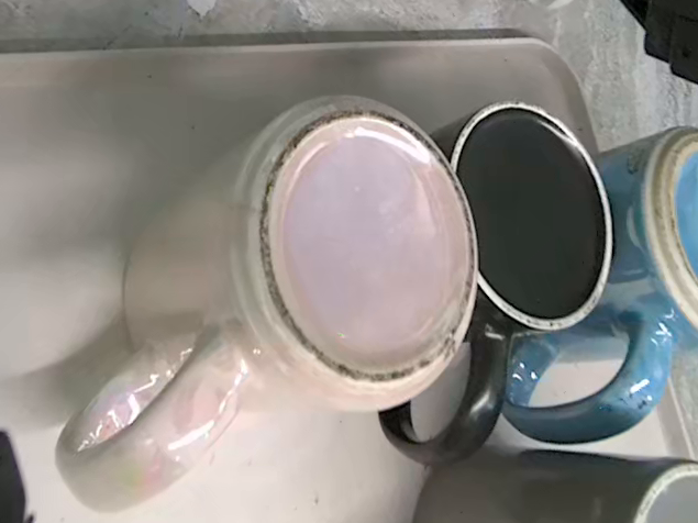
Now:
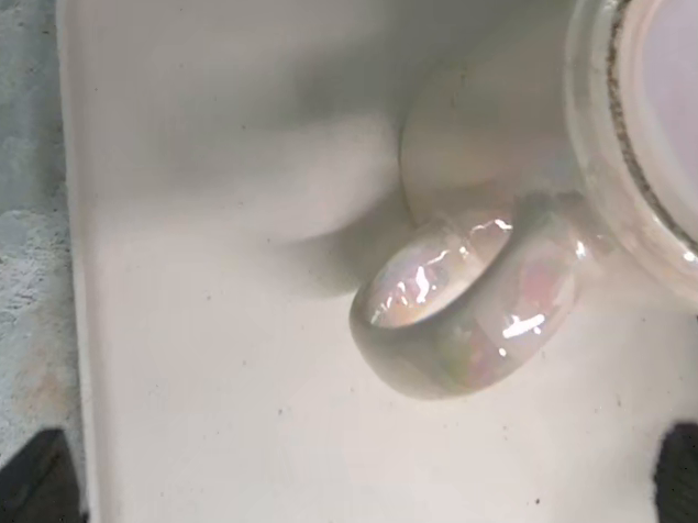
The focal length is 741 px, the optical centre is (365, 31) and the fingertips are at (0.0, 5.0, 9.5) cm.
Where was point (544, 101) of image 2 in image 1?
[218, 245]
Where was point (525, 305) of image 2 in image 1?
[196, 418]
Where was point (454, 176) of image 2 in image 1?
[164, 306]
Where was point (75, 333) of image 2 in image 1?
out of view
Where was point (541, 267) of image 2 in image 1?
[212, 384]
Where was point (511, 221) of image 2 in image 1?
[193, 345]
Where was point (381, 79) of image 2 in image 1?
[112, 219]
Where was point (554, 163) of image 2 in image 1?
[224, 295]
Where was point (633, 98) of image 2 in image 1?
[280, 241]
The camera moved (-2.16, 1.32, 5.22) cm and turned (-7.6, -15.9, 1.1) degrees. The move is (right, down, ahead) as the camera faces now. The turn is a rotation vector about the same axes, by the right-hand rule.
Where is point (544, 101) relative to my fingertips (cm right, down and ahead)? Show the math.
Same point in image 1: (218, 245)
Lens distortion: small
Without the rotation = (218, 245) rotated by (7.6, 15.9, -1.1) degrees = (430, 140)
Shift in x = 430 - 544 = -114 px
Pixels from centre = 430 - 365 = 65 px
Depth = (focal length * move right - pixels from centre * move ahead) / shift = (741 * (-2.16) - 65 * 5.22) / (-114) = (-1600.56 - 339.3) / (-114) = -1939.86 / (-114) = 17.0 cm
Right of the camera = (x - centre x) * depth / focal length = (544 - 365) * 17.0 / 741 = 4.1 cm
Down from the camera = (y - centre y) * depth / focal length = (101 - 31) * 17.0 / 741 = 1.6 cm
Offset = (right, down, depth) - fingertips = (4.1, 1.6, 17.0) - (0.0, 5.0, 9.5) = (4.1, -3.4, 7.5) cm
Between the fingers? no
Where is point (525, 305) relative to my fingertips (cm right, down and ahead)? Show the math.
Same point in image 1: (196, 418)
Lens distortion: small
Without the rotation = (196, 418) rotated by (7.6, 15.9, -1.1) degrees = (414, 294)
Shift in x = 414 - 525 = -111 px
Pixels from centre = 414 - 365 = 49 px
Depth = (focal length * move right - pixels from centre * move ahead) / shift = (741 * (-2.16) - 49 * 5.22) / (-111) = (-1600.56 - 255.78) / (-111) = -1856.34 / (-111) = 16.7 cm
Right of the camera: about 3.6 cm
Down from the camera: about 5.8 cm
Offset = (right, down, depth) - fingertips = (3.6, 5.8, 16.7) - (0.0, 5.0, 9.5) = (3.6, 0.8, 7.2) cm
Between the fingers? no
